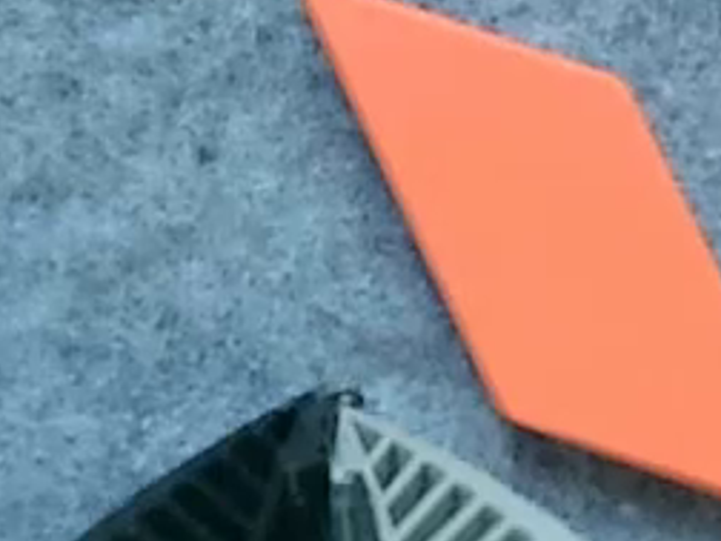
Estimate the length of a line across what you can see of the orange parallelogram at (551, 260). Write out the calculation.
Physical size ≈ 2.5 cm
Endpoints: (450, 311), (682, 195)
Apparent size = sqrt((682 - 450)^2 + (311 - 195)^2) = 259 px
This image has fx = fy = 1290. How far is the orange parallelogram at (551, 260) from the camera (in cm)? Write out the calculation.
Depth = focal length * physical size / apparent size = 1290 * 2.5 / 259 = 12.5 cm
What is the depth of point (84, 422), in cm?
13.4
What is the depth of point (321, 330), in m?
0.132
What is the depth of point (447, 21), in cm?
12.4
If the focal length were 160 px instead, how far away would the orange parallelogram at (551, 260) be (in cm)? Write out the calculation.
Depth = focal length * physical size / apparent size = 160 * 2.5 / 259 = 1.5 cm
